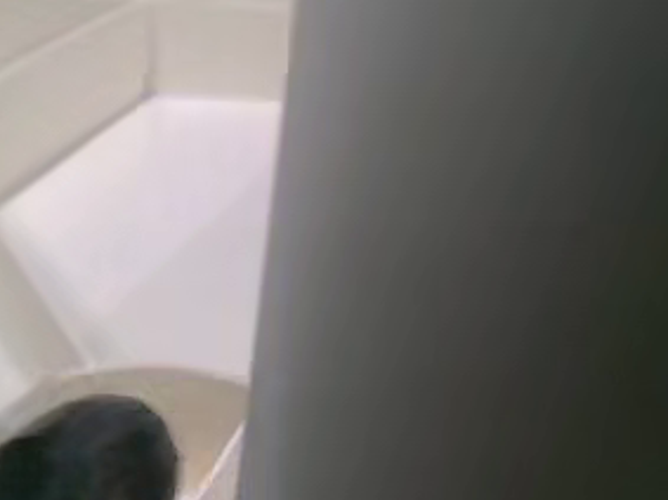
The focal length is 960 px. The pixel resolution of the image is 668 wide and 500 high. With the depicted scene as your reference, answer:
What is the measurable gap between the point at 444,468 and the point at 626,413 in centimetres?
1.1

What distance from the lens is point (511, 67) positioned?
0.045 metres

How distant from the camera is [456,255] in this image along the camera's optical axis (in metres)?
0.051

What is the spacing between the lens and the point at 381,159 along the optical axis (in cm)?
5.2

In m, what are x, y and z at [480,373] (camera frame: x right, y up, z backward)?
(0.008, -0.007, -0.054)

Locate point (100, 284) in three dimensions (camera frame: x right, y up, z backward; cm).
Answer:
(-5.6, -0.8, -22.6)

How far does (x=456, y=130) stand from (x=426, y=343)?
0.50 inches

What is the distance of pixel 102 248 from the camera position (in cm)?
23.9

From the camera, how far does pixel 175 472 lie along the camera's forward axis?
0.308 ft

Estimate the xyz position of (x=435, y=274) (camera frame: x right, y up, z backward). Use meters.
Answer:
(0.005, -0.001, -0.052)

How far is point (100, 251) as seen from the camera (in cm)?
23.8

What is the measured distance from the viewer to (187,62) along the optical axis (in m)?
0.321

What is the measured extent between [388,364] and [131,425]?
40 millimetres

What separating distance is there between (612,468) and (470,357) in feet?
0.037

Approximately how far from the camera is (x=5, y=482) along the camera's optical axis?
0.073m

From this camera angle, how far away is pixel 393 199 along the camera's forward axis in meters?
0.052
